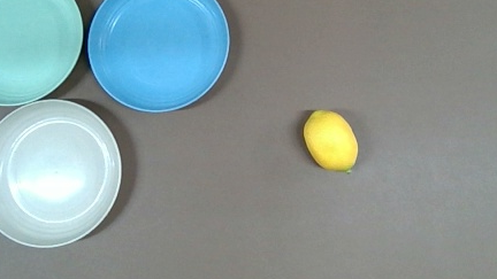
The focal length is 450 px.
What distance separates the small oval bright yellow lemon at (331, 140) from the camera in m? 0.569
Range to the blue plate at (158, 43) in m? 0.640
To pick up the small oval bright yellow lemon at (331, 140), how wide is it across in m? 0.071
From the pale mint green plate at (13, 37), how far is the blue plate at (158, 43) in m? 0.212
